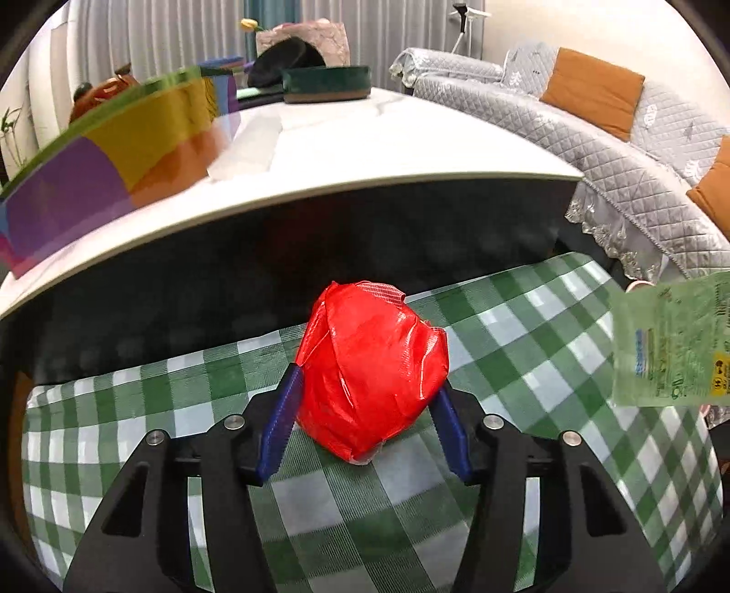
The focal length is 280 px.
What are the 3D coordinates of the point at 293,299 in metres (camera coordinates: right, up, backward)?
(-0.045, -0.001, -0.172)

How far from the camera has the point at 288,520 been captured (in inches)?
4.24

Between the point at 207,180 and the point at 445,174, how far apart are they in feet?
0.461

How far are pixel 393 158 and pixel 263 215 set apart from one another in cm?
8.5

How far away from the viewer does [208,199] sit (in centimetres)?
12.2

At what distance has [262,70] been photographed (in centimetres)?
37.0

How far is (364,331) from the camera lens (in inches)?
4.10

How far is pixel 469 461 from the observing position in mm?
63

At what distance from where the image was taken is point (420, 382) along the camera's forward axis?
92mm

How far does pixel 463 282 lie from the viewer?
22.2 cm

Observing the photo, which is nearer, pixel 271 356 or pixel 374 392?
pixel 374 392

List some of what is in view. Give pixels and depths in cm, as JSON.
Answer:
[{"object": "crumpled red wrapper", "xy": [372, 367], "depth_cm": 9.7}, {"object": "green checked tablecloth", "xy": [524, 337], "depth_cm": 18.6}]

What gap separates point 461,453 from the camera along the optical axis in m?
0.067

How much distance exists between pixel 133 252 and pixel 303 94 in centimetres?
34.8

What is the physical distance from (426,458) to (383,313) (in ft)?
0.296

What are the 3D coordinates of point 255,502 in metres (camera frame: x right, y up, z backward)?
(-0.059, -0.110, -0.112)

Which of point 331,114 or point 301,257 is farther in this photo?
point 331,114

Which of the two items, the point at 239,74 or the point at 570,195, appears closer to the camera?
the point at 570,195
